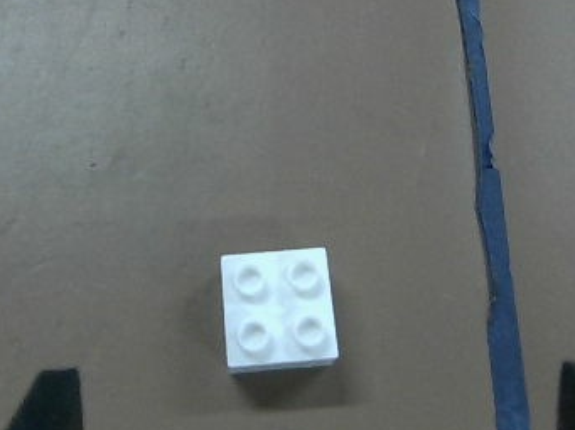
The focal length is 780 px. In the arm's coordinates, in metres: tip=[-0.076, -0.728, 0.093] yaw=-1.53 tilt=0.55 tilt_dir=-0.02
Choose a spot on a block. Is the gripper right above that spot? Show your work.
Block: at (275, 292)
Going straight down, the gripper lands at: (291, 412)
Gap right in the picture ≈ -0.005 m
Gap up in the picture ≈ 0.031 m
Picture right, in the arm's axes = (cos(yaw), sin(yaw)) = (cos(-1.53), sin(-1.53)) = (0.041, -0.999)
Picture up, in the arm's axes = (-sin(yaw), cos(yaw)) = (0.999, 0.041)
Move = gap right × picture right + gap up × picture up = -0.005 × (0.041, -0.999) + 0.031 × (0.999, 0.041) = (0.031, 0.006) m
Goal = tip + move = (-0.076, -0.728) + (0.031, 0.006) = (-0.045, -0.722) m
Length of the move = √(0.031² + 0.006²) = 0.032 m
Lined up (within 0.02 m)? 0.032 ≥ 0.02, so no
